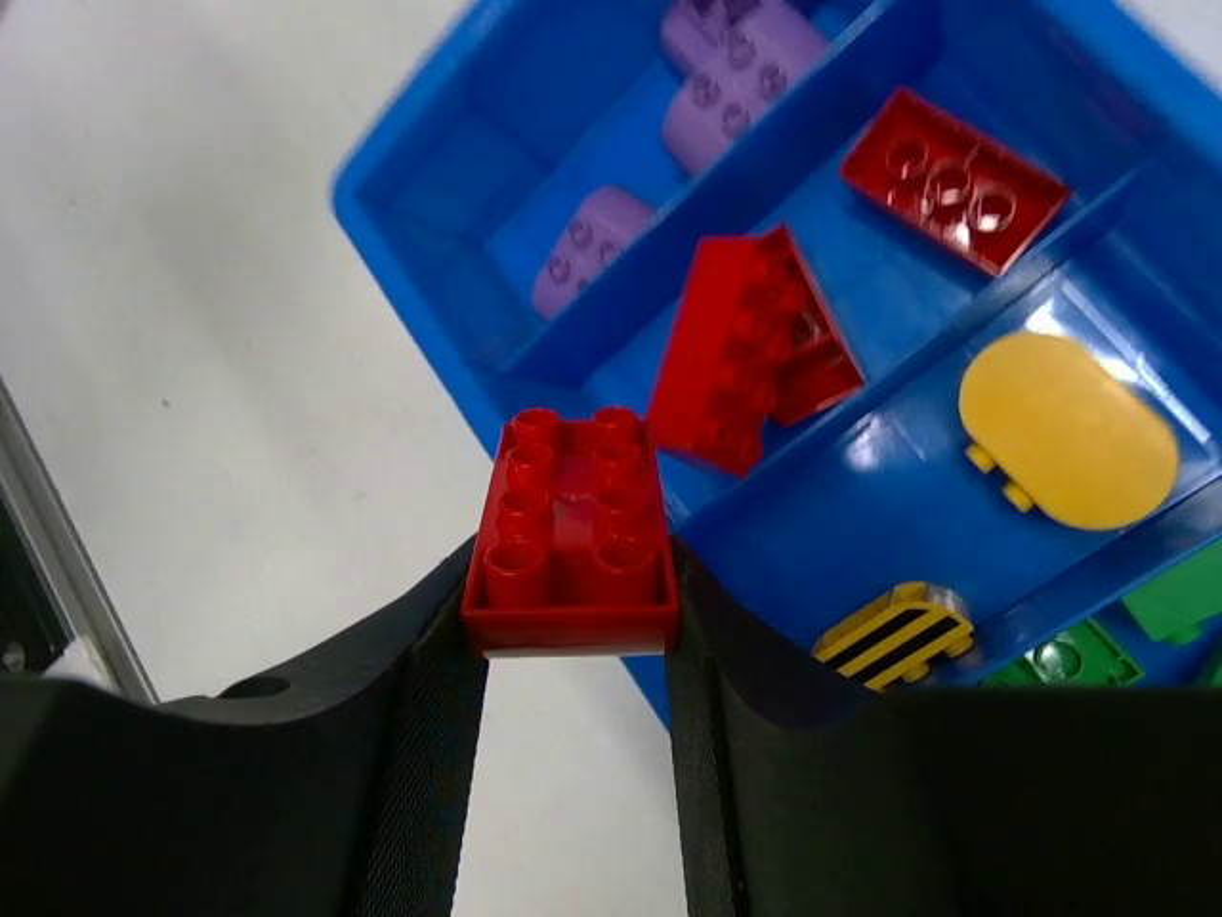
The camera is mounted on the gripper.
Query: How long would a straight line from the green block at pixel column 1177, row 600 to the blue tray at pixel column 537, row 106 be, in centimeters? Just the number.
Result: 26.5
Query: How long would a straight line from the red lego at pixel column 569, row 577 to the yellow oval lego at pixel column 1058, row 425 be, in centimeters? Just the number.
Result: 16.6
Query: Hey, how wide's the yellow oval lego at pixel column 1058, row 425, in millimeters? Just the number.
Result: 38
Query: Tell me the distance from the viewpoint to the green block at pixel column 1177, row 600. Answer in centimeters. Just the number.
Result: 20.2
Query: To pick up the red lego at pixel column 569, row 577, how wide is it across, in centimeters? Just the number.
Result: 3.2
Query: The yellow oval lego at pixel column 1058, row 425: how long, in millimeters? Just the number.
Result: 63
